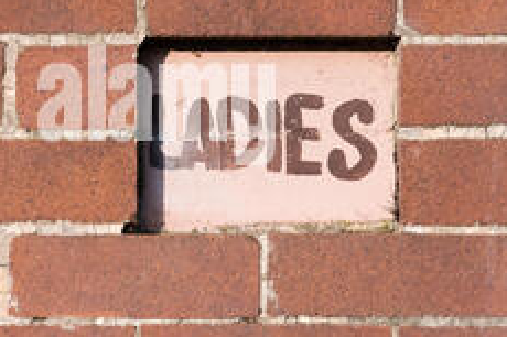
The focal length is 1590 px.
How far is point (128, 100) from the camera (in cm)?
143.3
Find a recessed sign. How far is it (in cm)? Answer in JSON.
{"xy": [270, 139], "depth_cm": 145.1}
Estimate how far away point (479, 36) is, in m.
1.429
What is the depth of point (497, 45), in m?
1.428
